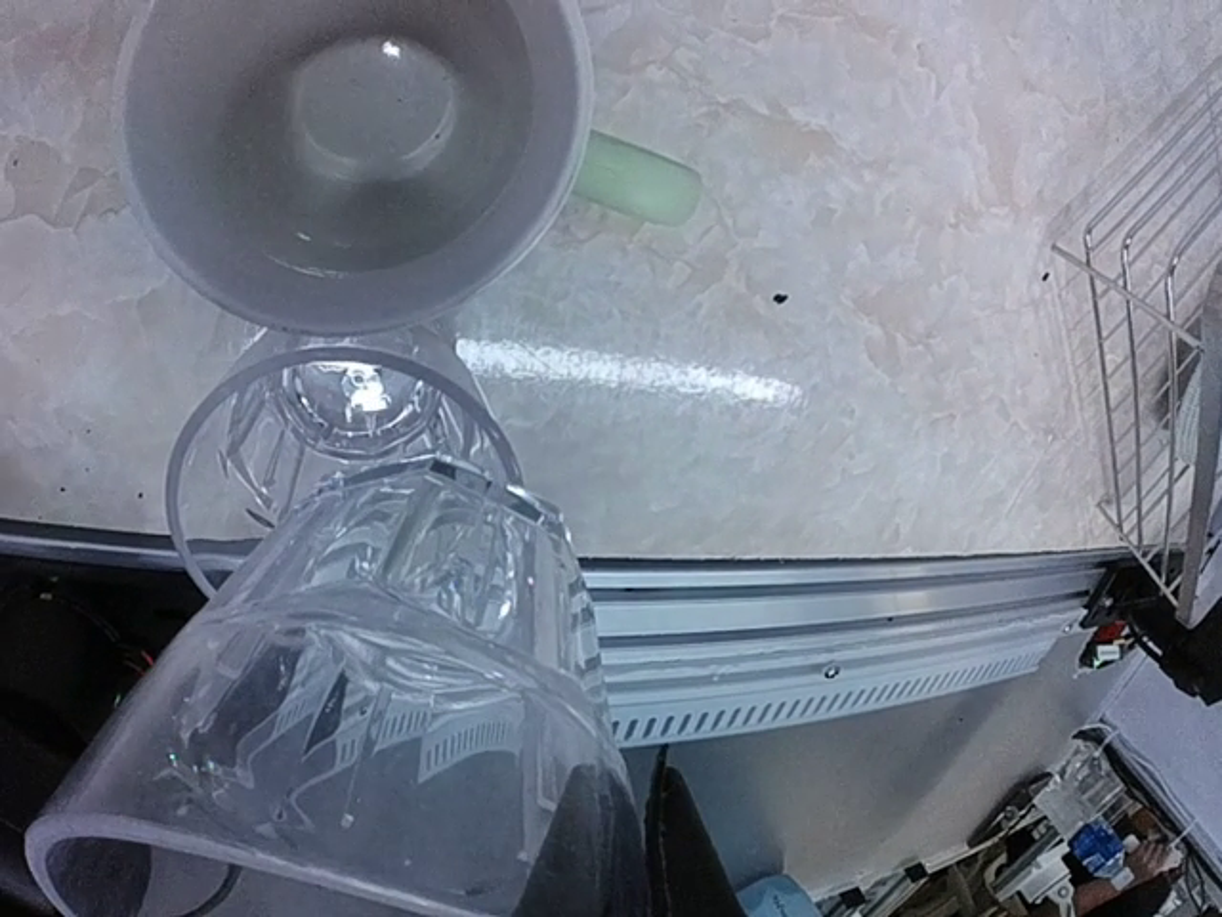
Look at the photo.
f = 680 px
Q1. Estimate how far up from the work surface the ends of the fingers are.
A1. The drop is 6.4 in.

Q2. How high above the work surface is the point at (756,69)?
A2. It's 0.0 in up.

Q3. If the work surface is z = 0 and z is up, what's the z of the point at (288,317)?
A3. It's 4.0 in up.

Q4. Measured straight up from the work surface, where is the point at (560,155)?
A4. It's 3.9 in up.

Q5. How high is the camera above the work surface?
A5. The camera is at 8.5 in.

